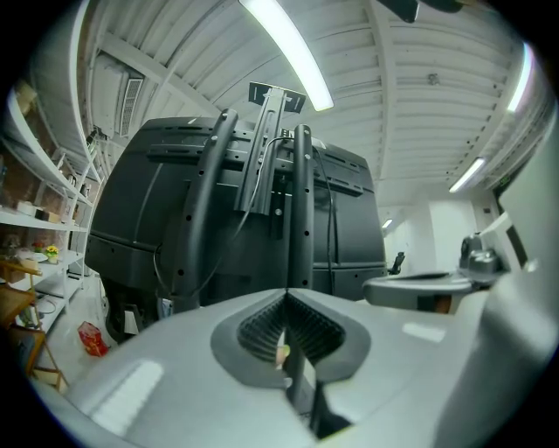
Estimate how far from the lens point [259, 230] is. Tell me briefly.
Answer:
About 323 mm.
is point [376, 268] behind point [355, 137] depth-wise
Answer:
no
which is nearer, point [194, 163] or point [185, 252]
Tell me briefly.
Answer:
Point [185, 252] is the nearer one.
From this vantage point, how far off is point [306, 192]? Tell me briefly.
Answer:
Roughly 266 mm.
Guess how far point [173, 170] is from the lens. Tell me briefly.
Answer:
I'd say 306 mm.
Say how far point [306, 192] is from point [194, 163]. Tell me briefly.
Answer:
Best guess: 288 mm.
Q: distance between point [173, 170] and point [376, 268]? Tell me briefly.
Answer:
737 mm or so.
